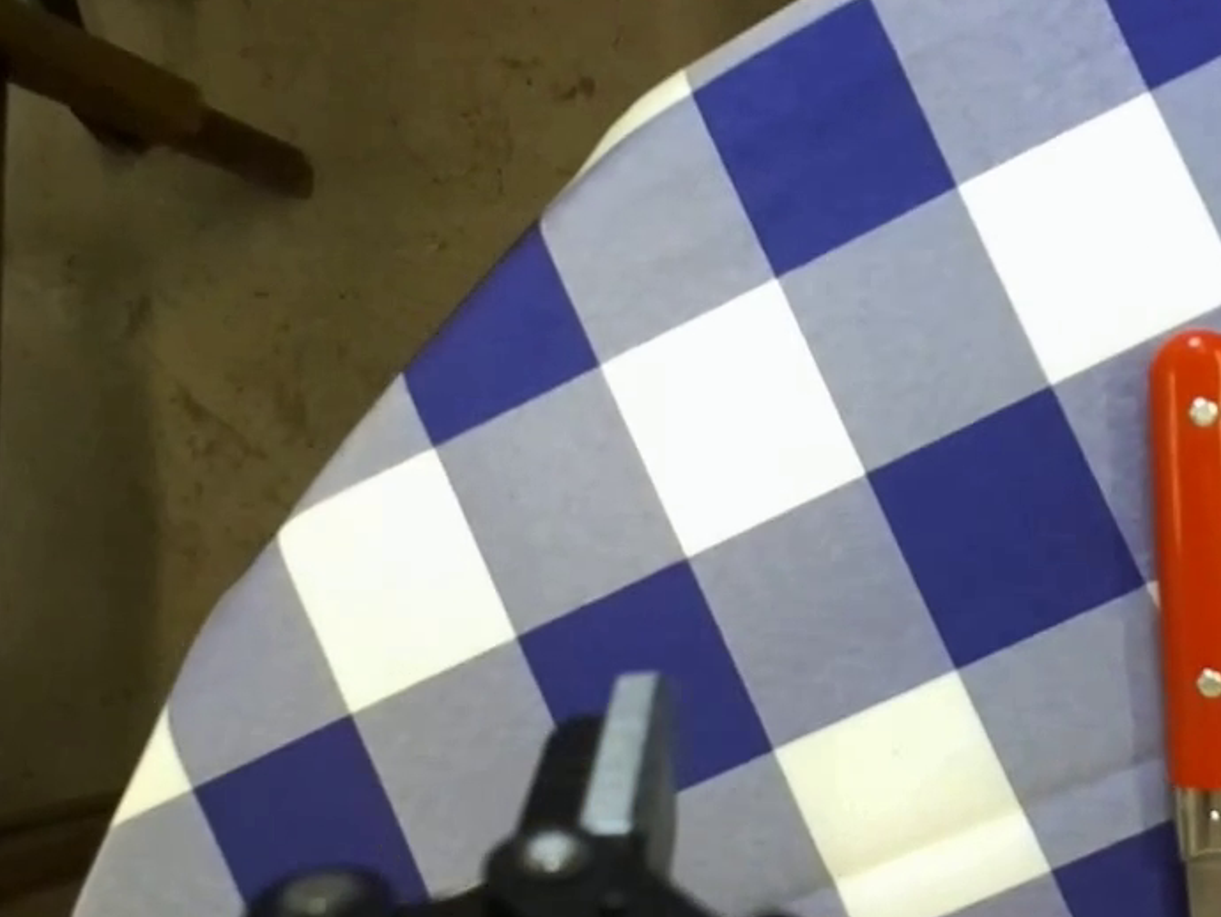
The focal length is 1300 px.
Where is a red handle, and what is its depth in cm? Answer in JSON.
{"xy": [1198, 431], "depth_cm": 24.0}
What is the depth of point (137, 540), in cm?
109.4
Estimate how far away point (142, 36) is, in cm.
106.7
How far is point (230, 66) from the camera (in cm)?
105.6
